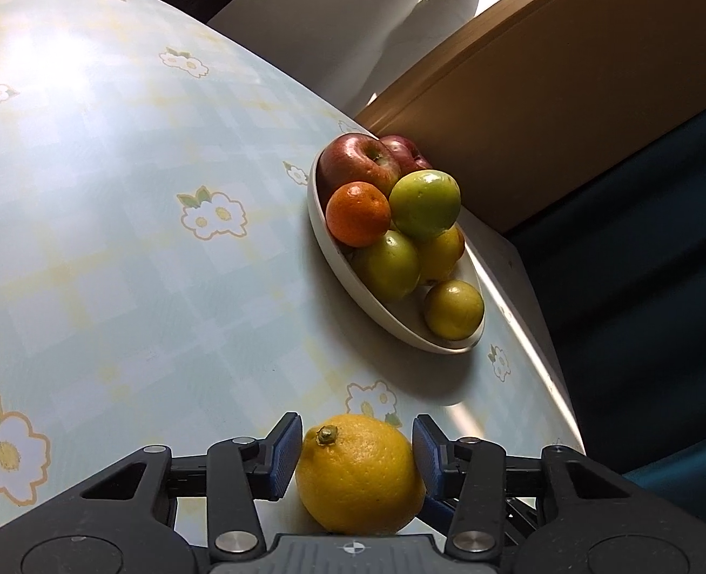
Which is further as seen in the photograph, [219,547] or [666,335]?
[666,335]

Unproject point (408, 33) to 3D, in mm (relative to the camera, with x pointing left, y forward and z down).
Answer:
(-85, 544, -408)

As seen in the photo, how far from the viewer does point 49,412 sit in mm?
109

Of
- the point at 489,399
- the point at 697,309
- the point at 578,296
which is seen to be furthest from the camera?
the point at 578,296

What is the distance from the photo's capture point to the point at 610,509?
5.6 centimetres

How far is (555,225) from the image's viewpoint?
2.160ft

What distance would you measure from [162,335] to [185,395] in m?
0.028

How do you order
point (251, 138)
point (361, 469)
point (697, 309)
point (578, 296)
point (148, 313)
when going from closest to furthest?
point (361, 469) → point (148, 313) → point (251, 138) → point (697, 309) → point (578, 296)

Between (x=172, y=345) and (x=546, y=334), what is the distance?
23.61 inches

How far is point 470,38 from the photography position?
16.41 inches

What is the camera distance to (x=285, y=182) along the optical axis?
0.285m

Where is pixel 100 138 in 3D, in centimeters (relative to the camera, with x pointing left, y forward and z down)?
(14.1, 18.2, -8.7)

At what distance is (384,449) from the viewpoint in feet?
0.428

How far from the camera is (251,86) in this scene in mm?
327

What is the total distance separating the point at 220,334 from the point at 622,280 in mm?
642

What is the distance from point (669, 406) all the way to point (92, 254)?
693 millimetres

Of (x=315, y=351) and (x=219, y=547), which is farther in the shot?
(x=315, y=351)

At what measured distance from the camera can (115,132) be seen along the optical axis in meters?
0.191

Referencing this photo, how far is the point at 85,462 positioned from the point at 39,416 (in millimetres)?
24

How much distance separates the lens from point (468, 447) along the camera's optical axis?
0.096 metres

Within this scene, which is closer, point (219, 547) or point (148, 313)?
point (219, 547)

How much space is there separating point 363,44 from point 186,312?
2.187 feet

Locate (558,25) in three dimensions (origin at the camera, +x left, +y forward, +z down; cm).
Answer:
(-24.8, 37.0, -33.3)
